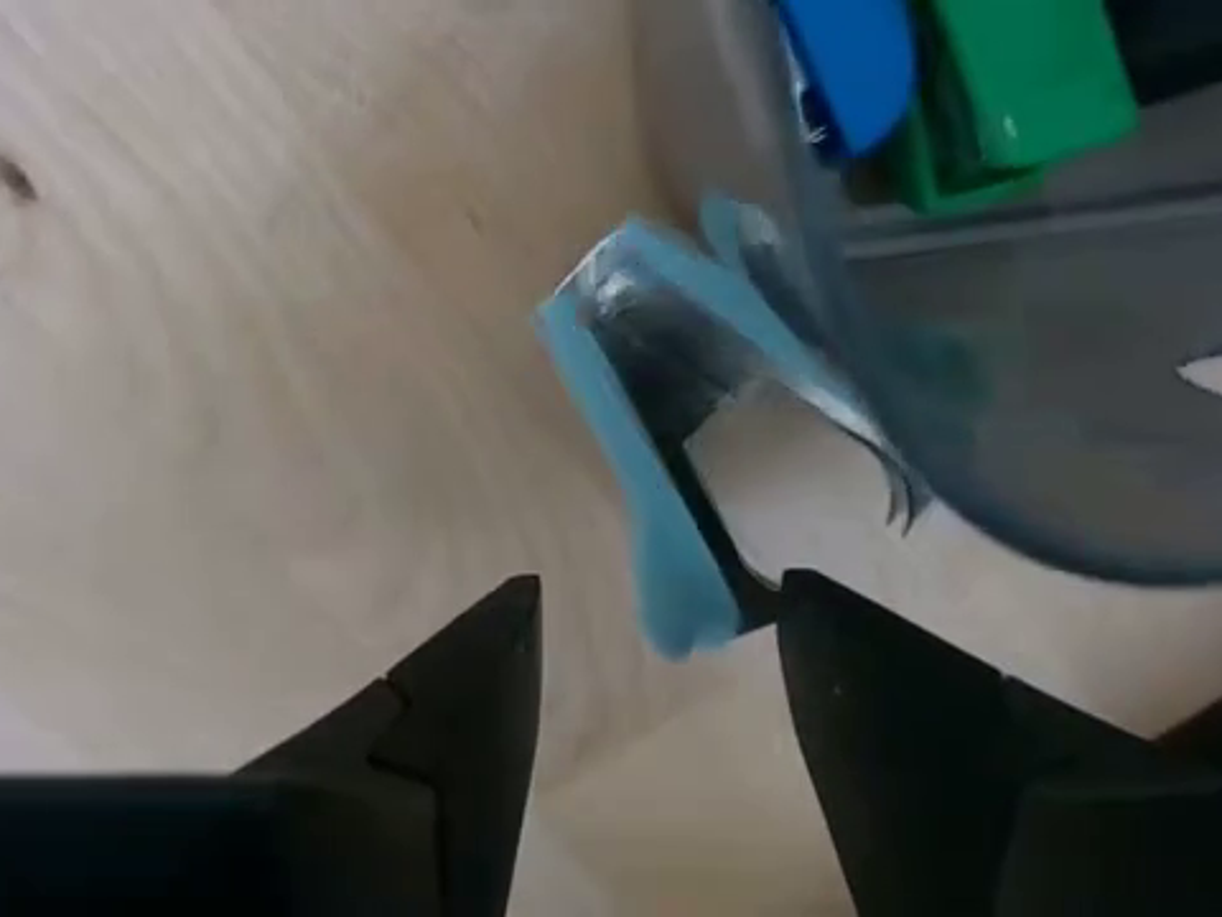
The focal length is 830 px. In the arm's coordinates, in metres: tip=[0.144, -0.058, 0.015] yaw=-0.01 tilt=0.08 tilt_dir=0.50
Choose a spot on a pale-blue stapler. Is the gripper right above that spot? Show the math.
Pale-blue stapler: at (637, 406)
Where the gripper would land: (633, 530)
Gap right in the image ≈ -0.002 m
Gap up in the image ≈ 0.023 m
Image right, in the arm's axes = (cos(yaw), sin(yaw)) = (cos(-0.01), sin(-0.01)) = (1.000, -0.010)
Image up, in the arm's axes = (-sin(yaw), cos(yaw)) = (0.010, 1.000)
Move = gap right · image right + gap up · image up = -0.002 · (1.000, -0.010) + 0.023 · (0.010, 1.000) = (-0.002, 0.023) m
Target = tip + move = (0.144, -0.058) + (-0.002, 0.023) = (0.142, -0.035) m
Length of the move = √((-0.002)² + 0.023²) = 0.023 m
Lined up (within 0.02 m)? 0.023 ≥ 0.02, so no
